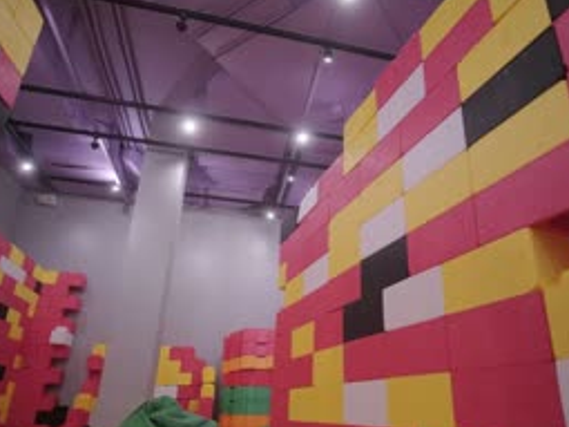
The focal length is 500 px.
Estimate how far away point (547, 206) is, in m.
0.835
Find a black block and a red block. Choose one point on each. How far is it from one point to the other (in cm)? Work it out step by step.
Black block: pixel (514, 86), depth ≈ 94.7 cm
Red block: pixel (536, 193), depth ≈ 85.7 cm
Offset across the image ≈ 21.3 cm
Depth offset = 94.7 − 85.7 = 9.0 cm
Distance = √(offset across the image² + depth offset²) = √(21.3² + 9.0²) = 23.1 cm
